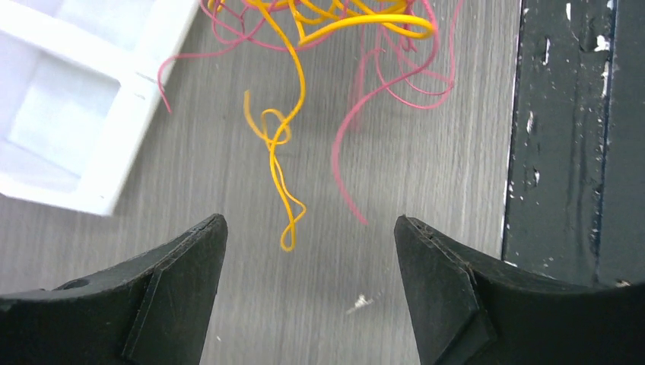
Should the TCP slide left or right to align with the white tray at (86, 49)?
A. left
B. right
A.
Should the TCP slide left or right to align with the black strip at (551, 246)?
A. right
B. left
A.
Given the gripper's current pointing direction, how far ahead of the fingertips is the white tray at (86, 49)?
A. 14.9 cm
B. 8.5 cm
A.
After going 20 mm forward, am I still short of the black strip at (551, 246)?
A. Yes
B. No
A.
